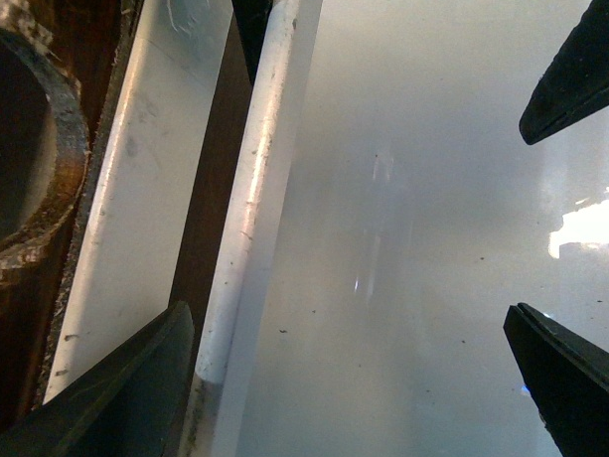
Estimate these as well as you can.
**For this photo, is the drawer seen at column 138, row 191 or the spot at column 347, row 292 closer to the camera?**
The drawer seen at column 138, row 191.

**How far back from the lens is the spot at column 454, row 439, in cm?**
About 21.1 cm.

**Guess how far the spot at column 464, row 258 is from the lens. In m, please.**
About 0.226 m.

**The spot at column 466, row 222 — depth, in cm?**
About 22.9 cm.

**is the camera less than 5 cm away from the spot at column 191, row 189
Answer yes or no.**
No.

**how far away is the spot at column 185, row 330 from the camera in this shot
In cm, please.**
About 9.8 cm.

